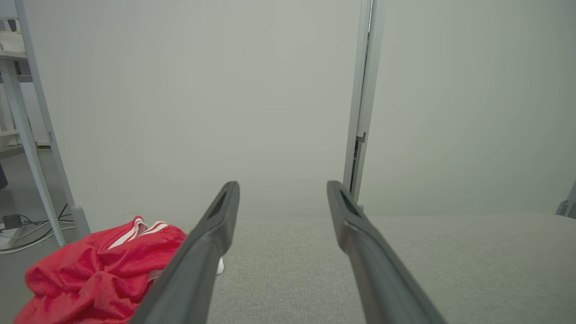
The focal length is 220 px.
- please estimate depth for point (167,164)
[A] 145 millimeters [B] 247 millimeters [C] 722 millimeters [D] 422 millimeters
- [C]
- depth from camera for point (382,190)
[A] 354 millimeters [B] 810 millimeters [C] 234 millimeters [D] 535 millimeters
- [B]
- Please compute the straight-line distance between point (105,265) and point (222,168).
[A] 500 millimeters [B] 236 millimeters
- [A]
